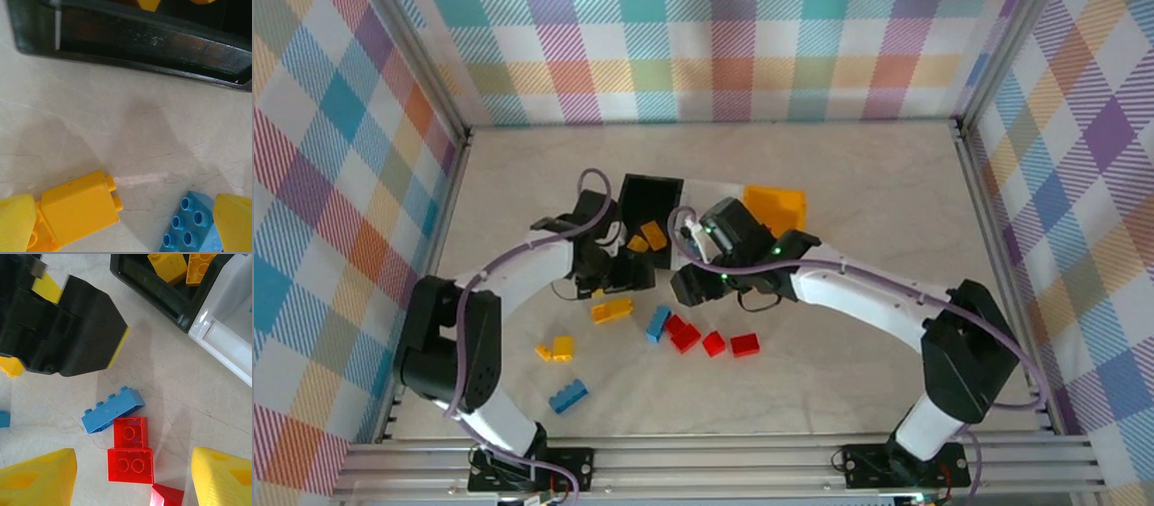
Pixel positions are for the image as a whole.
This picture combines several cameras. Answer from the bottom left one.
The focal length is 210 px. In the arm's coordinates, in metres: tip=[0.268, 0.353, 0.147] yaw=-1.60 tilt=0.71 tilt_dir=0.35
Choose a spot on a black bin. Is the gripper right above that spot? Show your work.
Black bin: at (174, 304)
Where the gripper would land: (171, 437)
Gap right in the image ≈ 0.014 m
Gap up in the image ≈ 0.126 m
Image right, in the arm's axes = (cos(yaw), sin(yaw)) = (cos(-1.60), sin(-1.60)) = (-0.029, -1.000)
Image up, in the arm's axes = (-sin(yaw), cos(yaw)) = (1.000, -0.029)
Move = gap right × image right + gap up × image up = 0.014 × (-0.029, -1.000) + 0.126 × (1.000, -0.029) = (0.126, -0.018) m
New position = tip + move = (0.268, 0.353) + (0.126, -0.018) = (0.394, 0.335) m
Length of the move = √(0.126² + (-0.018)²) = 0.127 m
Lined up (within 0.02 m)? 0.127 ≥ 0.02, so no
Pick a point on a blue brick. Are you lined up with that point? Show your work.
Blue brick: at (113, 409)
Where the gripper would land: (171, 437)
Gap right in the image ≈ -0.053 m
Gap up in the image ≈ 0.028 m
Image right, in the arm's axes = (cos(yaw), sin(yaw)) = (cos(-1.60), sin(-1.60)) = (-0.029, -1.000)
Image up, in the arm's axes = (-sin(yaw), cos(yaw)) = (1.000, -0.029)
Move = gap right × image right + gap up × image up = -0.053 × (-0.029, -1.000) + 0.028 × (1.000, -0.029) = (0.030, 0.052) m
New position = tip + move = (0.268, 0.353) + (0.030, 0.052) = (0.298, 0.405) m
Length of the move = √(0.030² + 0.052²) = 0.060 m
Lined up (within 0.02 m)? 0.060 ≥ 0.02, so no
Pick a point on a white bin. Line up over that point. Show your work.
White bin: at (248, 359)
Where the gripper would land: (171, 437)
Gap right in the image ≈ 0.070 m
Gap up in the image ≈ 0.065 m
Image right, in the arm's axes = (cos(yaw), sin(yaw)) = (cos(-1.60), sin(-1.60)) = (-0.029, -1.000)
Image up, in the arm's axes = (-sin(yaw), cos(yaw)) = (1.000, -0.029)
Move = gap right × image right + gap up × image up = 0.070 × (-0.029, -1.000) + 0.065 × (1.000, -0.029) = (0.063, -0.072) m
New position = tip + move = (0.268, 0.353) + (0.063, -0.072) = (0.331, 0.281) m
Length of the move = √(0.063² + (-0.072)²) = 0.096 m
Lined up before moving (within 0.02 m)? 0.096 ≥ 0.02, so no
